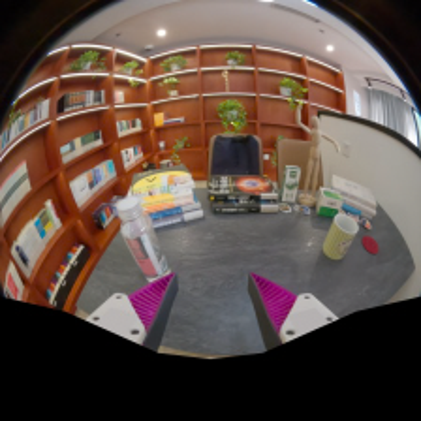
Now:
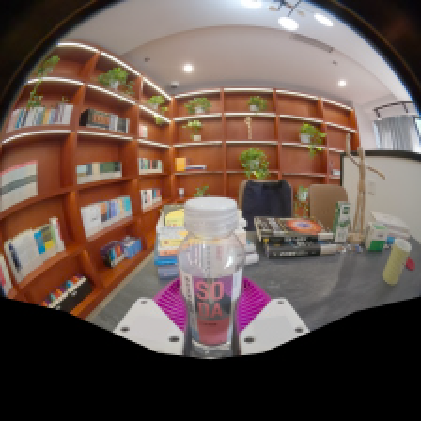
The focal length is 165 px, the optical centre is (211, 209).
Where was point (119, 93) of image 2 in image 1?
[91, 71]
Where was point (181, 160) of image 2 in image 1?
[159, 115]
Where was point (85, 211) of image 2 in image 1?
[74, 184]
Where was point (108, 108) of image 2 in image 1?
[82, 86]
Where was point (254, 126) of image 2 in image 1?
[232, 79]
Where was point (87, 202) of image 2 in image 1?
[74, 175]
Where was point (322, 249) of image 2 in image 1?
[262, 207]
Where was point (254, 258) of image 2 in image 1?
[199, 214]
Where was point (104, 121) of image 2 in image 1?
[80, 99]
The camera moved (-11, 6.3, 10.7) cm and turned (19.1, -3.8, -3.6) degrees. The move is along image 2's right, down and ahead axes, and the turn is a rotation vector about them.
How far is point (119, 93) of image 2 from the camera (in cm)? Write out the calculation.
In image 1: (91, 71)
Lens distortion: too large to triangulate
Estimated depth ≈ 109.7 cm
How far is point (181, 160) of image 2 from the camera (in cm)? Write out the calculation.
In image 1: (159, 115)
Lens distortion: too large to triangulate
Estimated depth ≈ 246.6 cm
